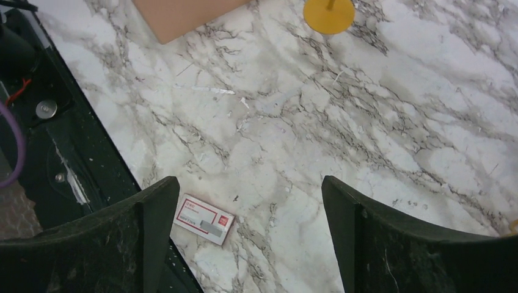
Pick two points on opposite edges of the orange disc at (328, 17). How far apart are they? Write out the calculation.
True size ≈ 7.2 cm
Edges: (304, 17), (353, 17)
Apparent size = 353 − 304 = 49 px
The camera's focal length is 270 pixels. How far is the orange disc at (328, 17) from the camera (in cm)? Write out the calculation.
Depth = focal length × true size / apparent size = 270 × 7.2 / 49 = 39.7 cm
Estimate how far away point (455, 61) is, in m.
0.362
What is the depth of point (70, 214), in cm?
33.4
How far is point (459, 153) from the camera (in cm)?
33.3
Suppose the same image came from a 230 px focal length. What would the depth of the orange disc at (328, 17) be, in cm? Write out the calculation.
Depth = focal length × true size / apparent size = 230 × 7.2 / 49 = 33.8 cm
